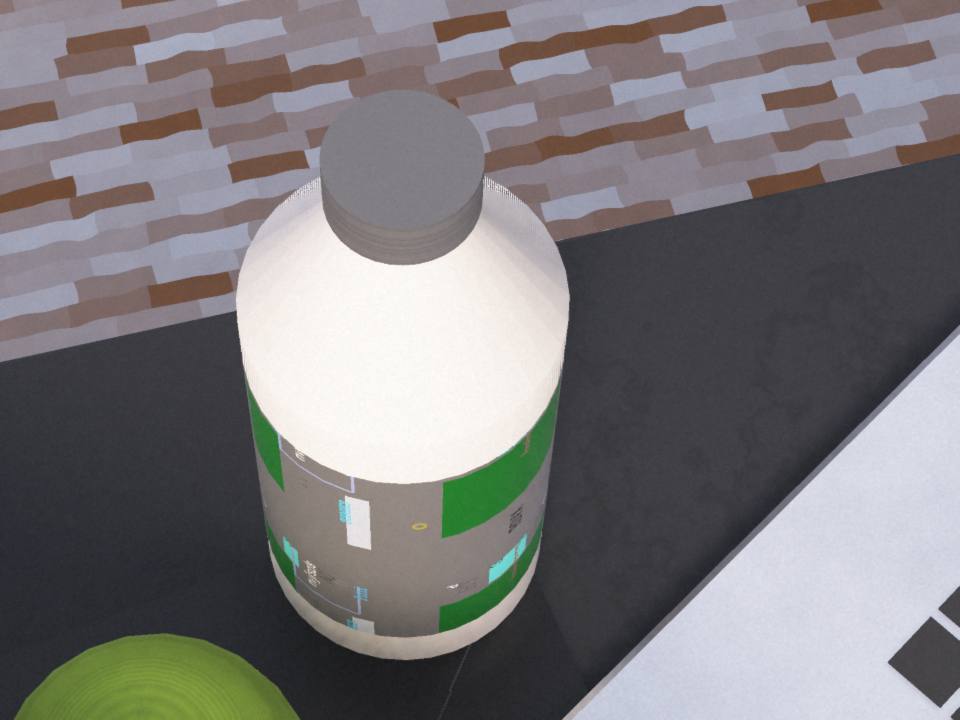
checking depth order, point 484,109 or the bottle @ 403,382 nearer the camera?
the bottle @ 403,382
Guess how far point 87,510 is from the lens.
1.8 feet
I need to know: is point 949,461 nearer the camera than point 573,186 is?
yes
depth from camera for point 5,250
4.4 feet
